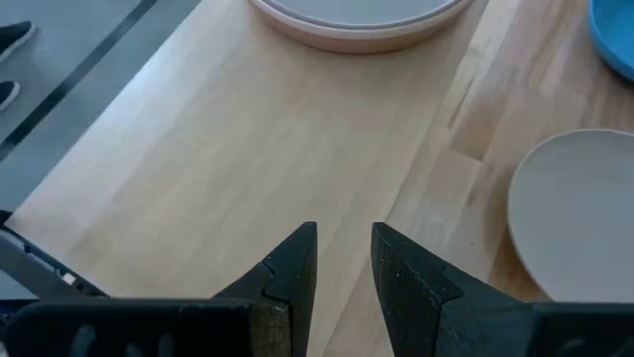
Operator: I need the approach-axis distance from the fingertips to the blue plate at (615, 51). Answer in a sentence.
Robot: The approach-axis offset between the TCP and the blue plate is 287 mm.
Operator: vertical offset, wrist-cam image, gripper line to the blue plate
Answer in a sentence.
Robot: Relative to where the jaws point in the wrist view, the blue plate is 71 mm up.
Operator: How far left or right should I steer the arm to line up with the blue plate? Answer in a sentence.
Robot: The horizontal offset in the image from the tool tip to the blue plate is 320 mm to the right.
